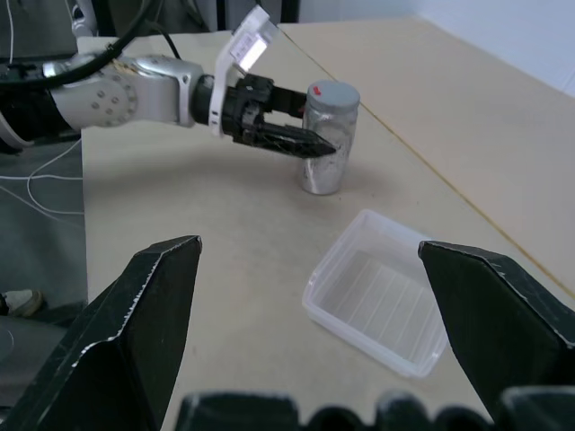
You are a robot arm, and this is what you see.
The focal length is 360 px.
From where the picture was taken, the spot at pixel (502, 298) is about 68 mm away.
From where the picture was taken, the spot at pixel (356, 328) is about 276 mm away.
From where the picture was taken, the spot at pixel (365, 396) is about 240 mm away.
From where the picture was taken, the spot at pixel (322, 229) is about 351 mm away.
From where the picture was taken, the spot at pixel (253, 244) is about 331 mm away.
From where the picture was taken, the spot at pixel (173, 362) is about 78 mm away.
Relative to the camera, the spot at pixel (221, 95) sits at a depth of 327 mm.
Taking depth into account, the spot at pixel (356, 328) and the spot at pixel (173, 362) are 221 mm apart.
